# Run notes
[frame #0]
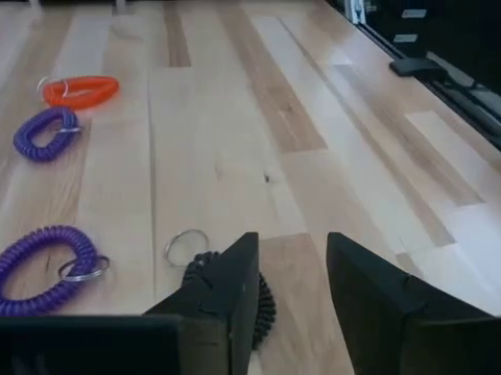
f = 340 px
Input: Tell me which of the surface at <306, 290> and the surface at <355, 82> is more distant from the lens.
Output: The surface at <355, 82>.
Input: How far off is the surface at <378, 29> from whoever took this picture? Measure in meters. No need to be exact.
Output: Approximately 0.58m.
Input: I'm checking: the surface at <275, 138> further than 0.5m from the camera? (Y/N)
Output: N.
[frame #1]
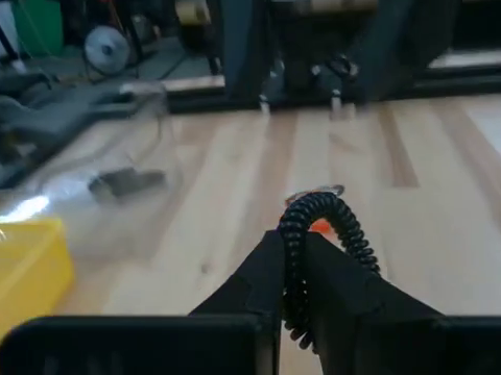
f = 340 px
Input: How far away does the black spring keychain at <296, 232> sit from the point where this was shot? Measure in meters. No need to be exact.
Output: Approximately 0.11m.
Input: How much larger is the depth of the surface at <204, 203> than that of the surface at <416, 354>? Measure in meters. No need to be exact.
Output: Approximately 0.32m.
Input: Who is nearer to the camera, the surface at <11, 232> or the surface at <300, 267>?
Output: The surface at <300, 267>.
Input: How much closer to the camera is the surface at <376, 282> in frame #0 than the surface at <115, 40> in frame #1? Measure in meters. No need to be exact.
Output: 3.73m.
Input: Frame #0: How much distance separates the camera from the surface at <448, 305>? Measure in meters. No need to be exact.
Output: Approximately 0.06m.
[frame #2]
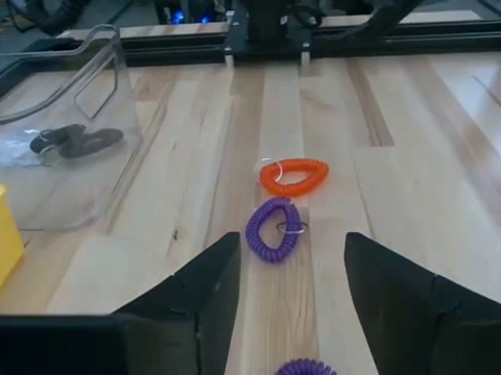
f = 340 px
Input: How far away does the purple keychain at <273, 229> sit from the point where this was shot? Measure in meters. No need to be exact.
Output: Approximately 0.26m.
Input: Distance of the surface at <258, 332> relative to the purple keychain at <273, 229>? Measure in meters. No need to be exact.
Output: Approximately 0.08m.
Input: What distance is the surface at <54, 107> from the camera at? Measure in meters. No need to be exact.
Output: Approximately 0.22m.
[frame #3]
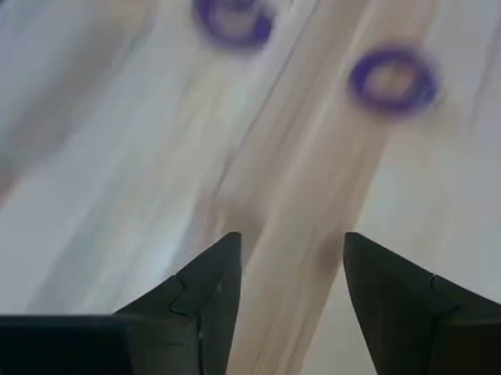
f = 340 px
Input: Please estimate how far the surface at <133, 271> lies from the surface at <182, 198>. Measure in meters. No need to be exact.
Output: Approximately 0.05m.
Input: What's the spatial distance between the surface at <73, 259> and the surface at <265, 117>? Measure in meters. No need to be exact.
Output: Approximately 0.13m.
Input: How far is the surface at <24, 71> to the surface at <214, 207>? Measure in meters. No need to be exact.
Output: Approximately 0.15m.
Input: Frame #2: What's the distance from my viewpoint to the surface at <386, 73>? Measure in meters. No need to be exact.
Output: Approximately 0.44m.
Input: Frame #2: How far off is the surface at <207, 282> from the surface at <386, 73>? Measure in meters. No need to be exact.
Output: Approximately 0.45m.
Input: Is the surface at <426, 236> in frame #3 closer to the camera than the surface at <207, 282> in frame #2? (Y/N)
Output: N.
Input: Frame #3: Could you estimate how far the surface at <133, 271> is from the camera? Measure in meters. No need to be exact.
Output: Approximately 0.18m.
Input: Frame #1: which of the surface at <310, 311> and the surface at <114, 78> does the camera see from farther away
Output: The surface at <114, 78>.
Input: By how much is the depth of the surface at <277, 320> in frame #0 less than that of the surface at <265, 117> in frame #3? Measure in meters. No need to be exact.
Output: 0.04m.
